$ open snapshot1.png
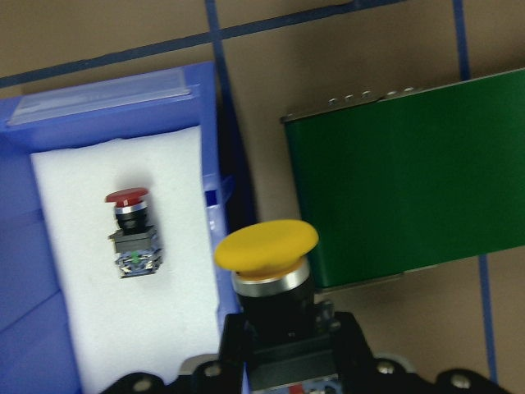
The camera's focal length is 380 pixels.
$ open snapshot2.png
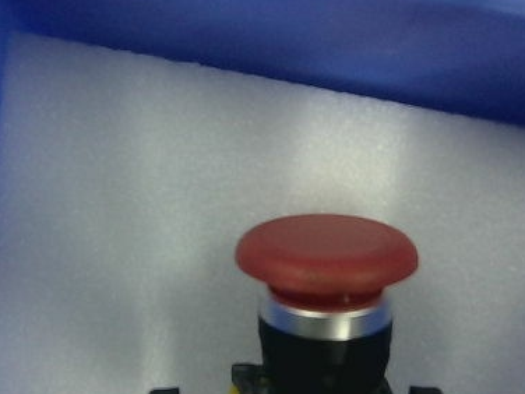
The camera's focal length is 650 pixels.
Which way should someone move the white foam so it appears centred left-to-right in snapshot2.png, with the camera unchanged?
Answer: Right
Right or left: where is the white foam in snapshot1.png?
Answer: Left
